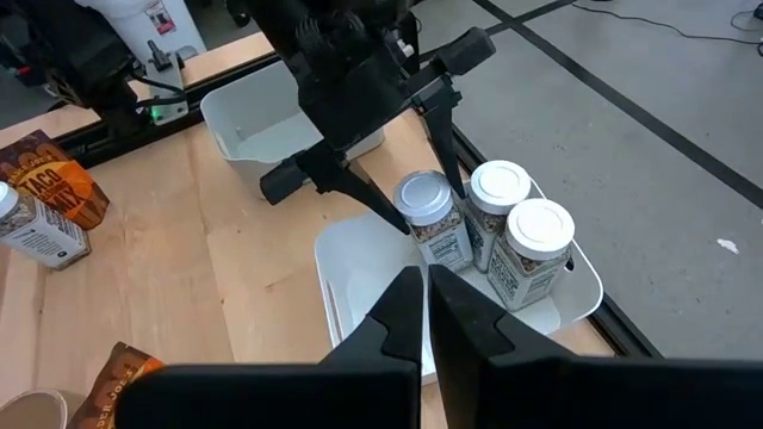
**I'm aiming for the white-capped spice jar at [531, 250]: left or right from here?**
right

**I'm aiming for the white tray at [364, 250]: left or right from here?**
left

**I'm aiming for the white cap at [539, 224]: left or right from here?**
right

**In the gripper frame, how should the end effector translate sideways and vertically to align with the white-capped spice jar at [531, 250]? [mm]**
right 89 millimetres, down 57 millimetres

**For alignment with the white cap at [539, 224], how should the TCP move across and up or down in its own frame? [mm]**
right 97 millimetres, down 43 millimetres

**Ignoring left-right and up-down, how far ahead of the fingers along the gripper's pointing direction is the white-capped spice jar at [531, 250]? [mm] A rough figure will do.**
140 millimetres

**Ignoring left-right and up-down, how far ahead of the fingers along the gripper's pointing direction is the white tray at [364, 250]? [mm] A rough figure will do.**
223 millimetres

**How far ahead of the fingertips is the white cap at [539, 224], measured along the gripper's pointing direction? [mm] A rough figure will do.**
154 millimetres

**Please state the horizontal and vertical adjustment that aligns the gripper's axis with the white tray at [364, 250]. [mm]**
left 29 millimetres, down 97 millimetres

